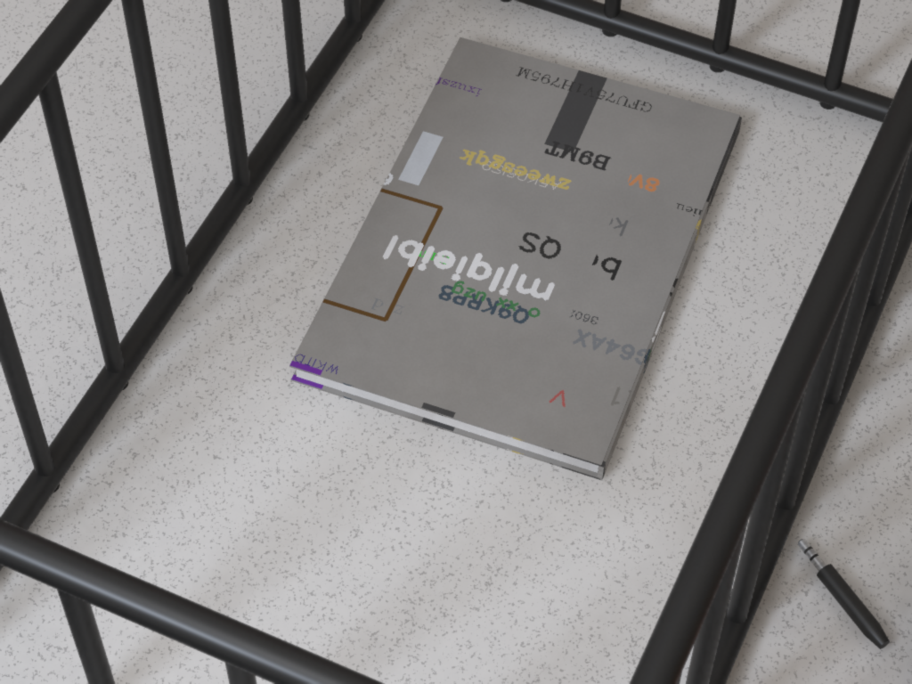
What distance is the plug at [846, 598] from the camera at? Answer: 70.6 cm
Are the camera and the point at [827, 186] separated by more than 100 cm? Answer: No
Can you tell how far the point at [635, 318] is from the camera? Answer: 77.1 cm
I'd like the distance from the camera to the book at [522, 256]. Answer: 78.8 cm
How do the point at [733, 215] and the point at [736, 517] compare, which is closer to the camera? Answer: The point at [736, 517]
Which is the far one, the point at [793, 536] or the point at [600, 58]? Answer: The point at [600, 58]
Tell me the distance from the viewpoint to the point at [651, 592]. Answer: 71.4 cm
